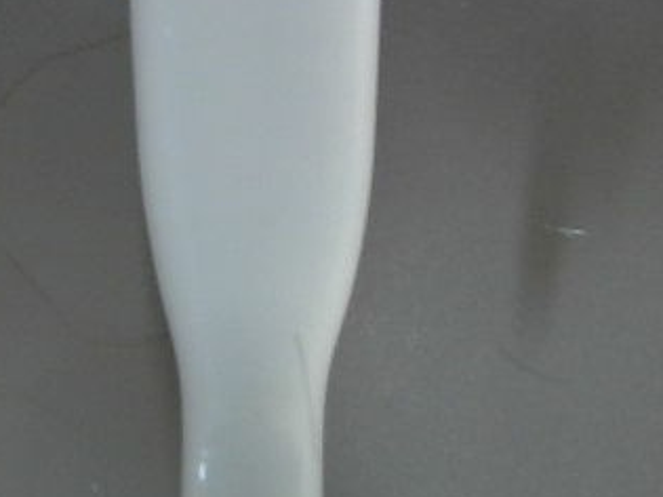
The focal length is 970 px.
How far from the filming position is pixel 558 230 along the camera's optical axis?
0.702 feet

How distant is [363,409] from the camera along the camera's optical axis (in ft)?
0.740

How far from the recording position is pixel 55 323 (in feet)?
0.713

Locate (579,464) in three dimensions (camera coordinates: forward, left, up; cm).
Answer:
(23.1, -5.6, -4.8)

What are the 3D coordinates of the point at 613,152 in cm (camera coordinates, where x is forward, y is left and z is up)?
(20.9, -5.9, 2.0)

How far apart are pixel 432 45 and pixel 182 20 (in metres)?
0.054

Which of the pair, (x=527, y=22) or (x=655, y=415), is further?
(x=655, y=415)

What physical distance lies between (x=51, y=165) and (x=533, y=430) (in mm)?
123

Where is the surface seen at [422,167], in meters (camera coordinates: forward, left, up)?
(0.209, -0.019, 0.017)

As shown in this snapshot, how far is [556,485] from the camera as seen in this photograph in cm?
23.3

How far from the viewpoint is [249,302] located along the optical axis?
0.626ft

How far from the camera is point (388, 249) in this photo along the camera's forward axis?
0.214 m

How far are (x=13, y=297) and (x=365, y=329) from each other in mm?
79

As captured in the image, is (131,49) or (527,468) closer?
(131,49)

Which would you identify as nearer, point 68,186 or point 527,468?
point 68,186

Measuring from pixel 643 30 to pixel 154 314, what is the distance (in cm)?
12.0

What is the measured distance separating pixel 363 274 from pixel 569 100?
0.187 ft

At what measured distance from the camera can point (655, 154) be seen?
0.210m

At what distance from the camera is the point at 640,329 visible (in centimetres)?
22.2

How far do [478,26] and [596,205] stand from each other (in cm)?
4.6

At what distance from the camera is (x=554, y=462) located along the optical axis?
231 mm
